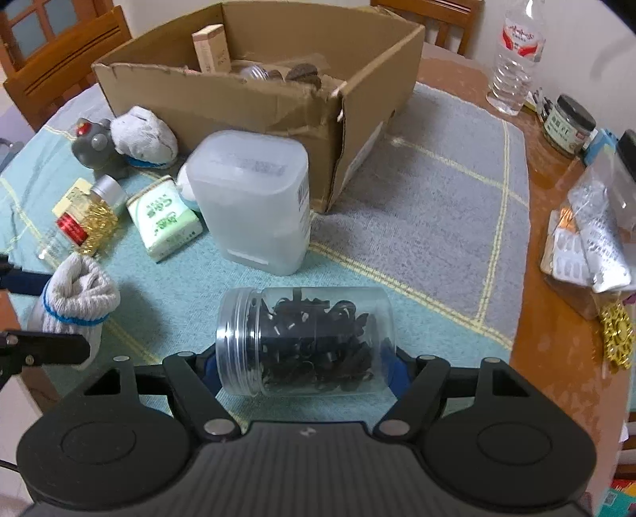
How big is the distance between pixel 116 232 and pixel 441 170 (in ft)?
0.994

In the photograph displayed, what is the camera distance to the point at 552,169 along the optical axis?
0.894 ft

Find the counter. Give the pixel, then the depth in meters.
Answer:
[557, 350], 0.172 meters

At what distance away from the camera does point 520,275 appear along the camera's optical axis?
0.653ft

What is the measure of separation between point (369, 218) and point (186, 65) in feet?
1.092

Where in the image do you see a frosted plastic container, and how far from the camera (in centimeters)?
(254,198), 13.6 centimeters

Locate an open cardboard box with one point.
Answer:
[262,95]

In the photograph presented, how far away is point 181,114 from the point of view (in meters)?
0.193

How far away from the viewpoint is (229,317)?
4.58 inches

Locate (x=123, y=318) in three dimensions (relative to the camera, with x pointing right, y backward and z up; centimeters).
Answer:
(-13.6, -18.5, -3.4)

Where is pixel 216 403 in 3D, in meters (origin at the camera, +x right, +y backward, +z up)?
(-0.023, -0.066, -0.032)

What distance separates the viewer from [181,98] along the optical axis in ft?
0.576

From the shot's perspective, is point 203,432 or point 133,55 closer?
point 203,432

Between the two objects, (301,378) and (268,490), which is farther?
(301,378)

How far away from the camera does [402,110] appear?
0.295 m

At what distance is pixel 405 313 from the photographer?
7.37 inches

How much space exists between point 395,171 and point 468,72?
0.374 metres

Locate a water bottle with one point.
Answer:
(514, 55)

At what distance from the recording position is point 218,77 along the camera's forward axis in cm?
14.5

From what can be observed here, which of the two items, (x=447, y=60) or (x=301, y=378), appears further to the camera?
(x=447, y=60)

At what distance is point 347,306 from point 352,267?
3.26 inches
